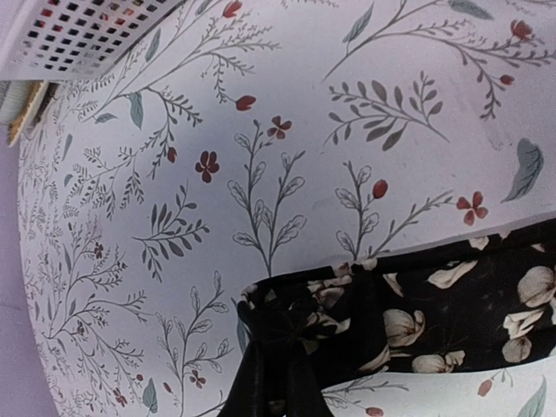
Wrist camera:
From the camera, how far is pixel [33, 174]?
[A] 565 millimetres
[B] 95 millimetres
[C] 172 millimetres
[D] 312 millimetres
[D] 312 millimetres
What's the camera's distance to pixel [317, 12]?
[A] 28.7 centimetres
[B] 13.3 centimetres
[B] 13.3 centimetres
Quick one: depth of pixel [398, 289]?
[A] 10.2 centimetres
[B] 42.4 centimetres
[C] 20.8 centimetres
[A] 10.2 centimetres
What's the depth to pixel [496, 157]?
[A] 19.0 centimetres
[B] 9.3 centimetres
[B] 9.3 centimetres
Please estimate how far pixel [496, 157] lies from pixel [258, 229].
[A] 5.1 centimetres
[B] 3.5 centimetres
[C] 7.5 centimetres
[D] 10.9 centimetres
[D] 10.9 centimetres
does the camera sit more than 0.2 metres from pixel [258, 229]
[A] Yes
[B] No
[B] No
